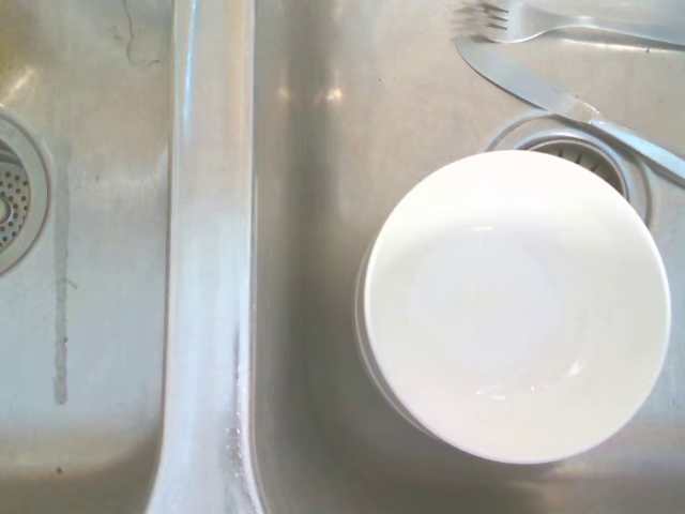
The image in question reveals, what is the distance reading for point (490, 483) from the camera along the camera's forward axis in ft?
1.270

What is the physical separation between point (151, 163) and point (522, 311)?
9.29 inches

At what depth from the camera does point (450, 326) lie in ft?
1.022

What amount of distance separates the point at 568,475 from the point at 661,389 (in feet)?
0.257

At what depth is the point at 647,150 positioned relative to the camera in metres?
0.403

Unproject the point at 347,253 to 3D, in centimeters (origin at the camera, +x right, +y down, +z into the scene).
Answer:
(-0.3, -0.5, 39.5)

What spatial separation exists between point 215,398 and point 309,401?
7.06 inches

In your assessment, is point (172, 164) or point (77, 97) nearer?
point (172, 164)

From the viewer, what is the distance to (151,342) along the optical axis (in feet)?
1.270

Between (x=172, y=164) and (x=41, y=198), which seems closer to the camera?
(x=172, y=164)

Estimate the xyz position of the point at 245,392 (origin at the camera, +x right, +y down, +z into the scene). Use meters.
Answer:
(-0.034, 0.043, 0.209)

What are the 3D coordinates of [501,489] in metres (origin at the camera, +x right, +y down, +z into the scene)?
(0.090, 0.137, 0.388)

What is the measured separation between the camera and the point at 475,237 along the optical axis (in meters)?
0.312

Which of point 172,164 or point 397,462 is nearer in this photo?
point 172,164

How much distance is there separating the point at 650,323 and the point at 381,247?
0.130 metres

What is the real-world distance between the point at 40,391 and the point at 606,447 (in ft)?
1.112

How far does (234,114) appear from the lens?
0.221m

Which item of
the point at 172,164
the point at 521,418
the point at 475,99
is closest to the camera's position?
the point at 172,164

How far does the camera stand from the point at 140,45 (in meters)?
0.398

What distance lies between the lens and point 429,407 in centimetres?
29.7

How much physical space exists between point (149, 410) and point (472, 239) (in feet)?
0.712

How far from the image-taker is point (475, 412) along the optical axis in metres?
0.300

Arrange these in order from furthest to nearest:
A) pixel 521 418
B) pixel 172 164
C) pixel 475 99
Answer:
pixel 475 99, pixel 521 418, pixel 172 164
